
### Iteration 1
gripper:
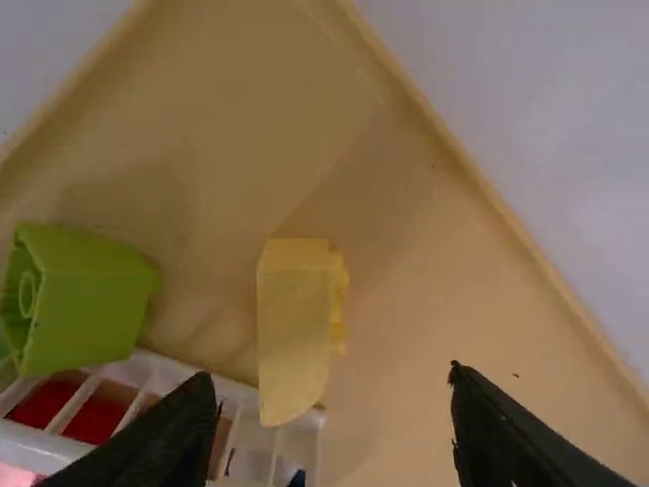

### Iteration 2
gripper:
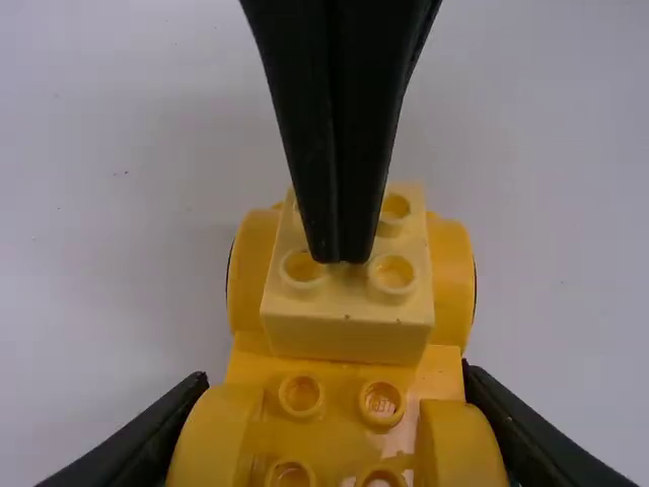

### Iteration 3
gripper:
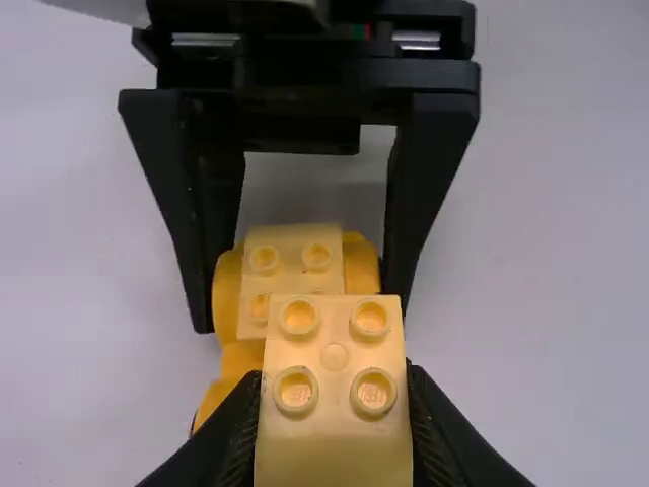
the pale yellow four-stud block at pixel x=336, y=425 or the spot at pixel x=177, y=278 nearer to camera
The pale yellow four-stud block at pixel x=336, y=425.
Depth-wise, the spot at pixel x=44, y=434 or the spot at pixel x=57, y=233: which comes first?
The spot at pixel x=44, y=434.
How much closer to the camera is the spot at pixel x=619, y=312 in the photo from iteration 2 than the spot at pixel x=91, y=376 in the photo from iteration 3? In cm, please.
3.2cm.
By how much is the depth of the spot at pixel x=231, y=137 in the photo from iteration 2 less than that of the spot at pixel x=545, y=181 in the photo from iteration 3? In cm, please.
2.6cm.
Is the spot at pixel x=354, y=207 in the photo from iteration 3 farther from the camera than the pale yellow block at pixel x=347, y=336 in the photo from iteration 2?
Yes.
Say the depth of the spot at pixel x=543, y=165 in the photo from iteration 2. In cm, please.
15.1cm.
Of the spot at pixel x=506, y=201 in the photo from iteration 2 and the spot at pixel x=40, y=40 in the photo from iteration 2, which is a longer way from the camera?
The spot at pixel x=40, y=40 in the photo from iteration 2.
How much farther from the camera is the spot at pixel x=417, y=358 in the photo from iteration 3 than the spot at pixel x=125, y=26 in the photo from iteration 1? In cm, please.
3.3cm.
